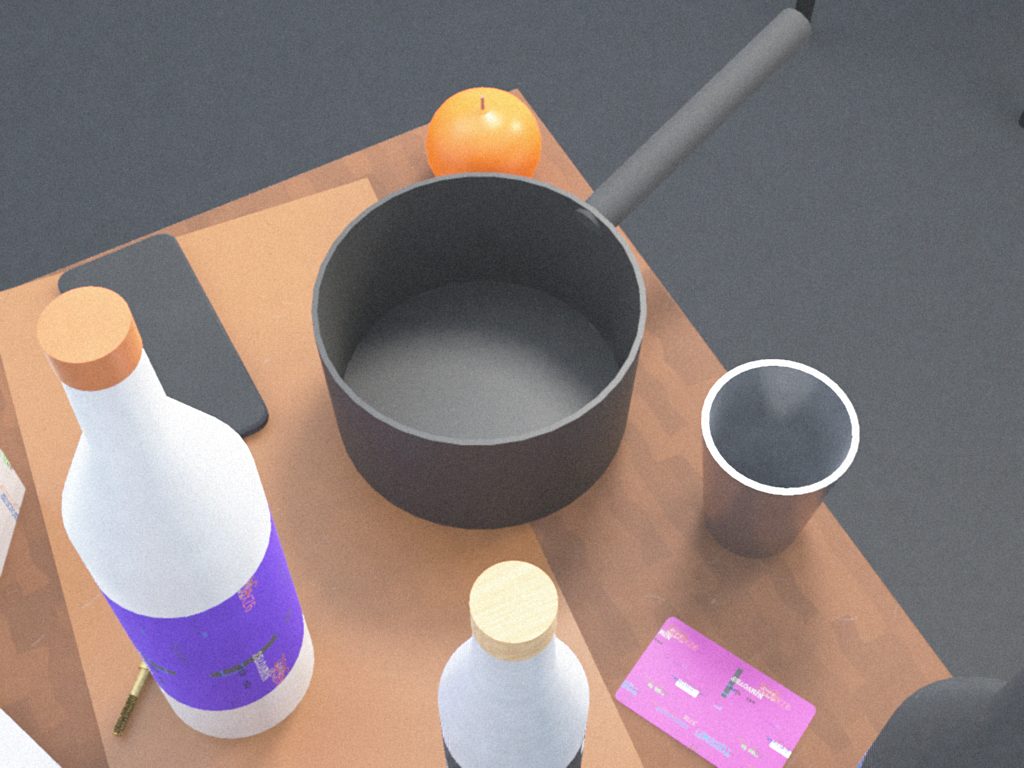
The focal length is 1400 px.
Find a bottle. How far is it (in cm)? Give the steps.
Position in the image: (175, 529)
Edge pixels: (83, 561), (252, 459)
Apparent span = sqrt((252 - 83)^2 + (561 - 459)^2) = 197 px
True span ≈ 7.4 cm
Depth = focal length * true span / apparent span = 1400 * 7.4 / 197 = 52.6 cm
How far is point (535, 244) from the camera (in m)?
0.793
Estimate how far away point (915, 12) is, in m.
2.251
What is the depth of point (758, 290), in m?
1.957
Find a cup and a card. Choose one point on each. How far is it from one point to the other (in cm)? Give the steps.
Cup: pixel (774, 449), depth ≈ 74.2 cm
Card: pixel (714, 701), depth ≈ 69.6 cm
Offset across the image ≈ 12.9 cm
Depth offset = 74.2 - 69.6 = 4.6 cm
Straight-line distance = sqrt(offset across the image^2 + depth offset^2) = sqrt(12.9^2 + 4.6^2) = 13.7 cm
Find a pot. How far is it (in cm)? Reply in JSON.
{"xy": [503, 322], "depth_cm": 81.4}
